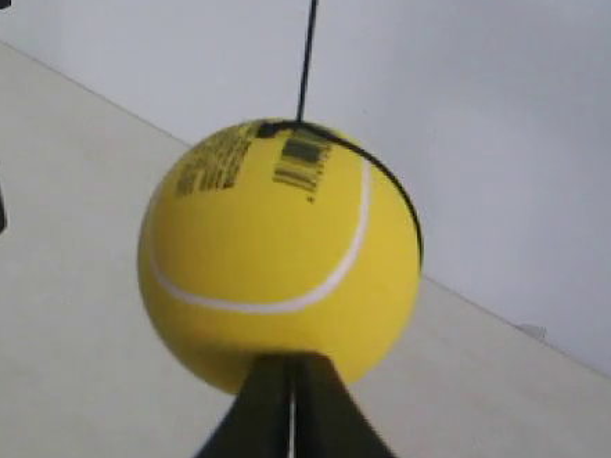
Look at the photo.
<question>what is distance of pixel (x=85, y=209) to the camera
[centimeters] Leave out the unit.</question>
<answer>58.6</answer>
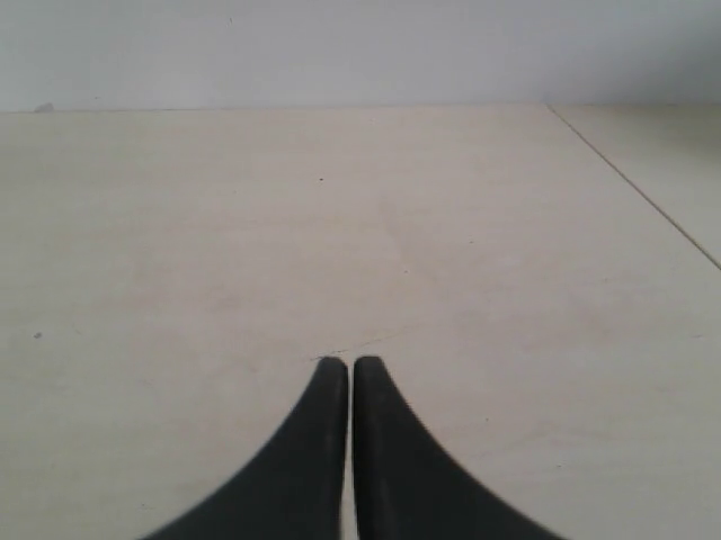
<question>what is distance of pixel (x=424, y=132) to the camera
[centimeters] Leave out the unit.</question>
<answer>62.5</answer>
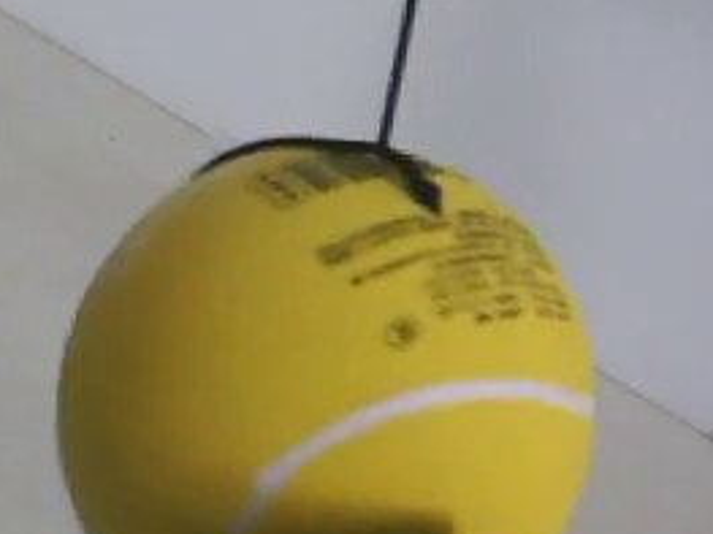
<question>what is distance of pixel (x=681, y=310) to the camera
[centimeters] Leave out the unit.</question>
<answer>50.7</answer>
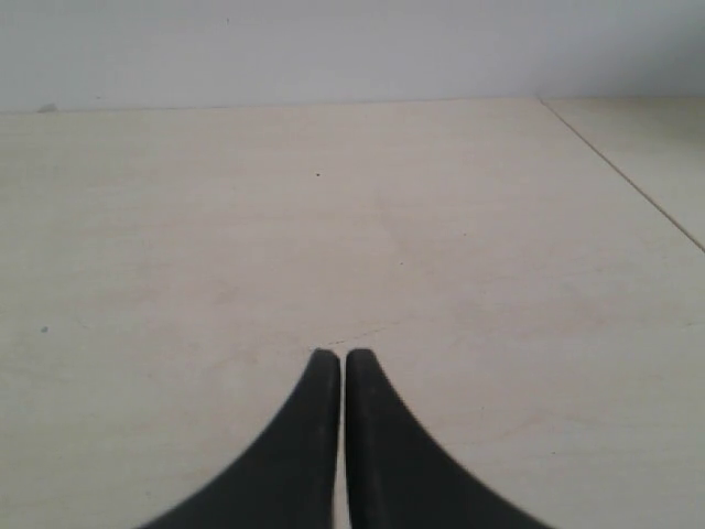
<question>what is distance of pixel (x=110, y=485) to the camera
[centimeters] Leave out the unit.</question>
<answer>26.3</answer>
